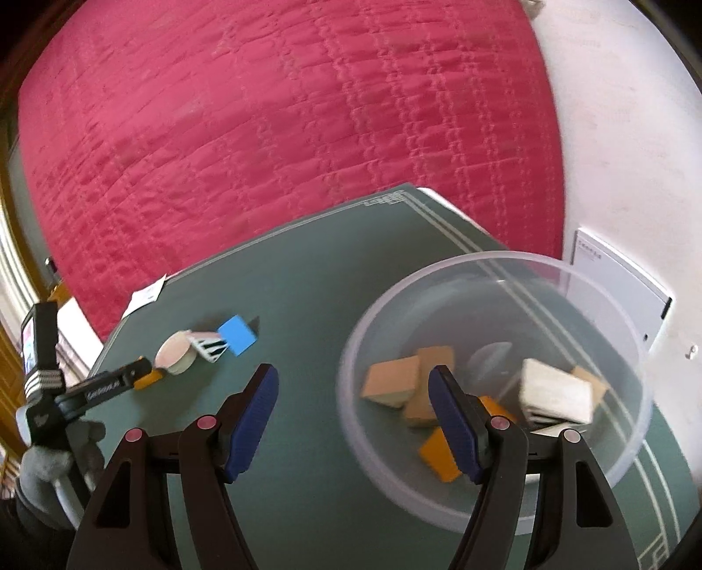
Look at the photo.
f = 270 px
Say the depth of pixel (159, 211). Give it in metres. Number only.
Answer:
0.526
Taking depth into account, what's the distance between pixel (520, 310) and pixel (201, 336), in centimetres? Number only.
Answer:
32.5
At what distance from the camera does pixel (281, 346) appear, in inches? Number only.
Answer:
10.6
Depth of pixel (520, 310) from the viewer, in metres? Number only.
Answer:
0.205
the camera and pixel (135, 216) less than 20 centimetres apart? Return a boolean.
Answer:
False
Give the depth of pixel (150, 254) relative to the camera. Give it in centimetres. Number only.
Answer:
57.4
